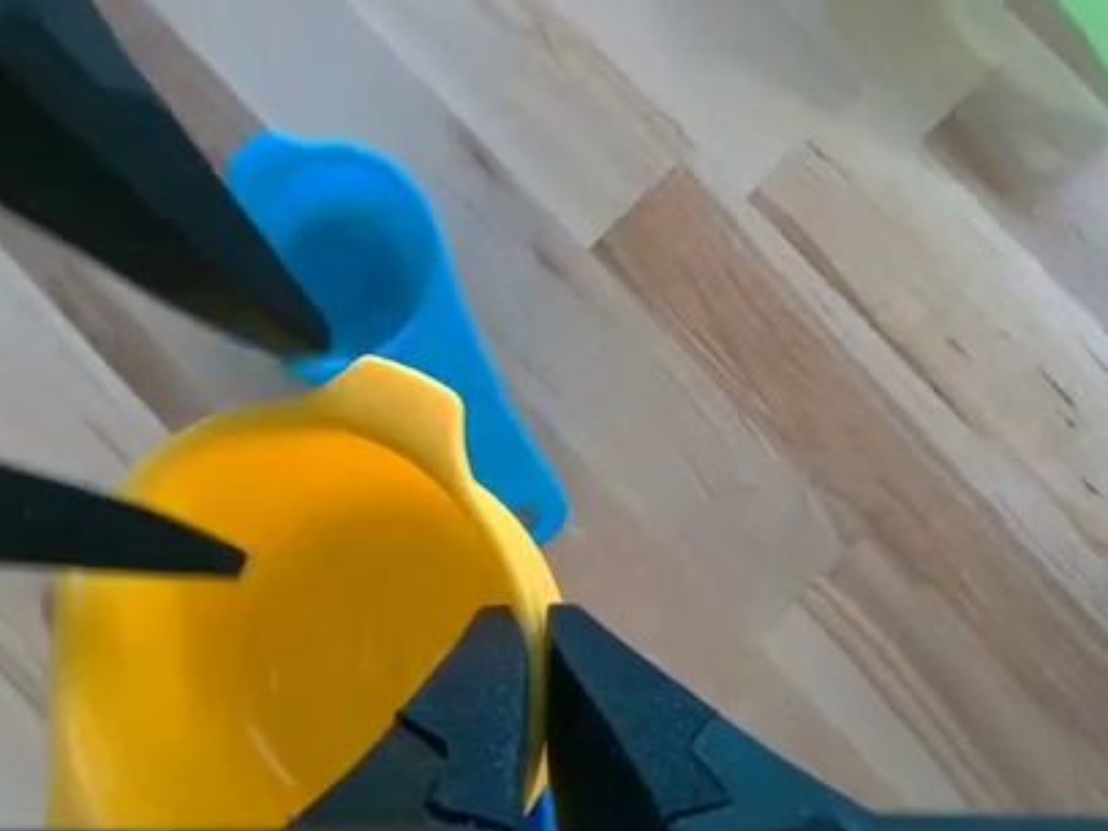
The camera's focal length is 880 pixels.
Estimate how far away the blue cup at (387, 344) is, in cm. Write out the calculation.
True span ~ 4.9 cm
Edge pixels: (306, 382), (467, 308)
Apparent span = sqrt((467 - 306)**2 + (382 - 308)**2) = 177 px
Distance = focal length * true span / apparent span = 880 * 4.9 / 177 = 24.4 cm
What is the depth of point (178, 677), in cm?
13.6
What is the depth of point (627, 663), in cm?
8.8
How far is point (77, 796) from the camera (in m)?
0.120
